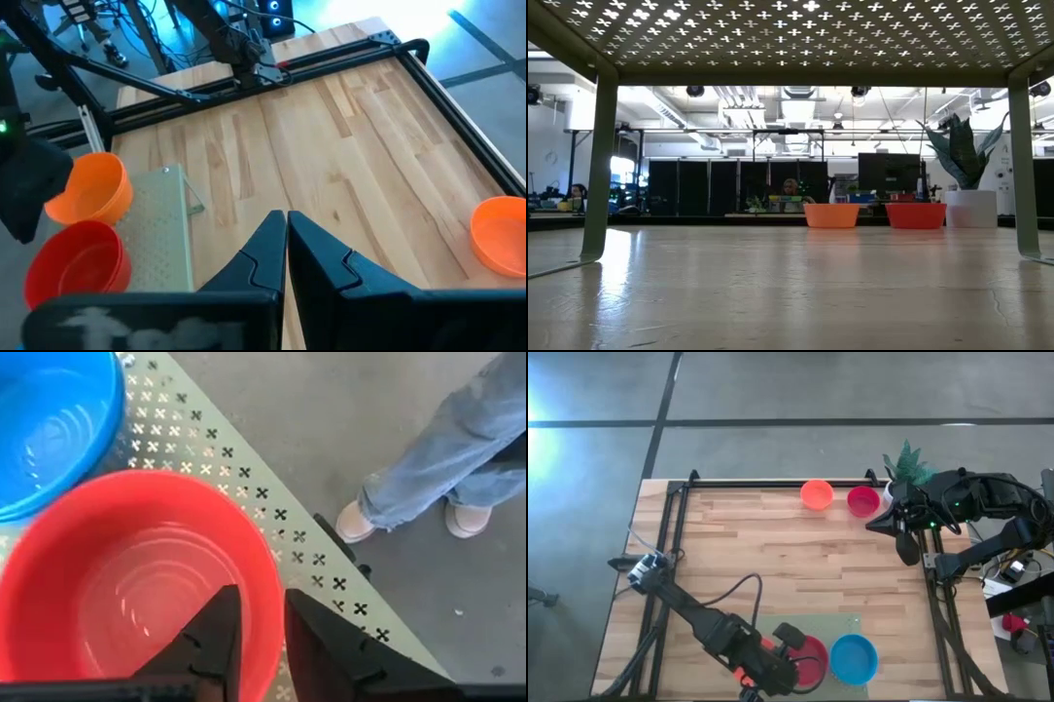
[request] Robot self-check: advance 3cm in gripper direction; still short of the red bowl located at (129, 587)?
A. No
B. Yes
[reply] B
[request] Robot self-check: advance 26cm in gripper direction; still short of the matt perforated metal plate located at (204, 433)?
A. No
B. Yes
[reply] A
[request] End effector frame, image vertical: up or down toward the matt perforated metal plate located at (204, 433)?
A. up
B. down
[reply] A
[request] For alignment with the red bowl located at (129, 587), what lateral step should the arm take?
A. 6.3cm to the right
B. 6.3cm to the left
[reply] B
